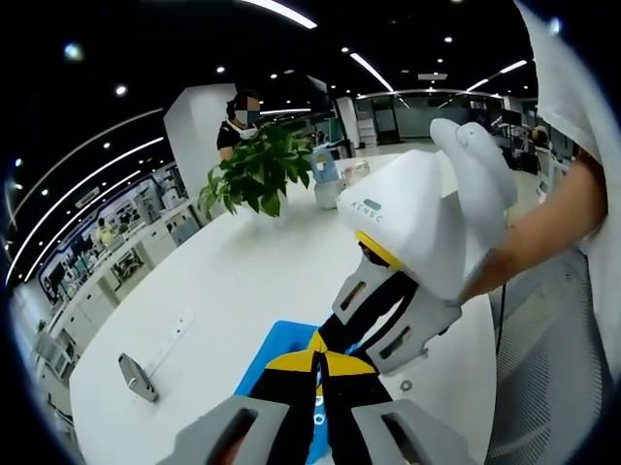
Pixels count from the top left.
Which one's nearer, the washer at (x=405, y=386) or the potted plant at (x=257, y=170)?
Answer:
washer
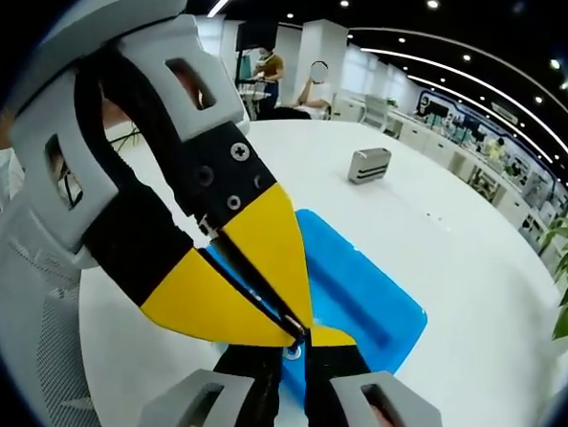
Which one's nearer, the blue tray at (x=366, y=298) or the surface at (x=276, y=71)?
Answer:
blue tray at (x=366, y=298)
